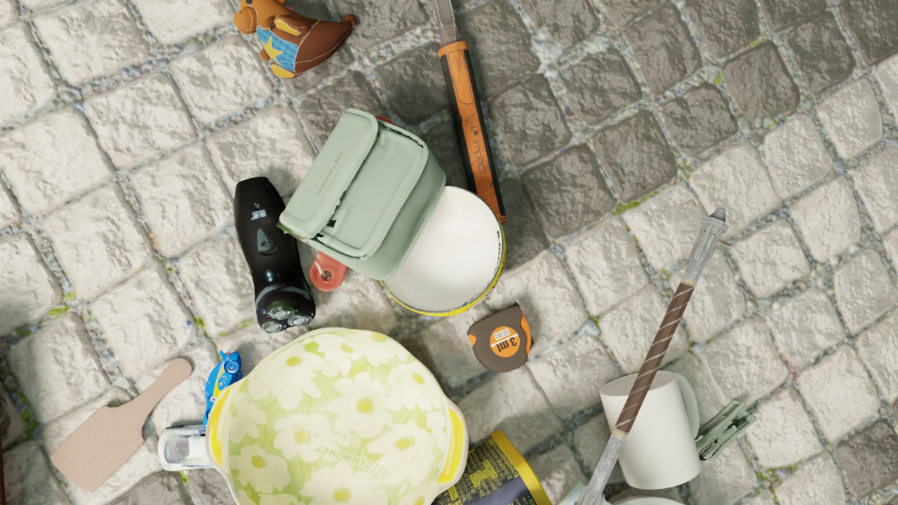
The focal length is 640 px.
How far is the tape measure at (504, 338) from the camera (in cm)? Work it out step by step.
Edge pixels: (473, 352), (529, 327)
Physical span across the line of sight ≈ 6.0 cm
Apparent span = √((529 − 473)² + (352 − 327)²) = 61 px
Depth = focal length × physical span / apparent span = 640 × 6.0 / 61 = 63.0 cm
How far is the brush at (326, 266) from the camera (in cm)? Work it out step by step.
Edge pixels: (392, 122), (319, 289)
Physical span across the line of sight ≈ 17.2 cm
Apparent span = √((392 − 319)² + (289 − 122)²) = 182 px
Depth = focal length × physical span / apparent span = 640 × 17.2 / 182 = 60.5 cm
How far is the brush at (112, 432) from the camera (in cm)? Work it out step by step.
Edge pixels: (67, 478), (187, 359)
Physical span across the line of sight ≈ 15.1 cm
Apparent span = √((187 − 67)² + (478 − 359)²) = 169 px
Depth = focal length × physical span / apparent span = 640 × 15.1 / 169 = 57.2 cm
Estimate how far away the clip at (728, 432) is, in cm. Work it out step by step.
Edge pixels: (698, 452), (747, 406)
Physical span across the line of sight ≈ 6.9 cm
Apparent span = √((747 − 698)² + (452 − 406)²) = 67 px
Depth = focal length × physical span / apparent span = 640 × 6.9 / 67 = 65.9 cm
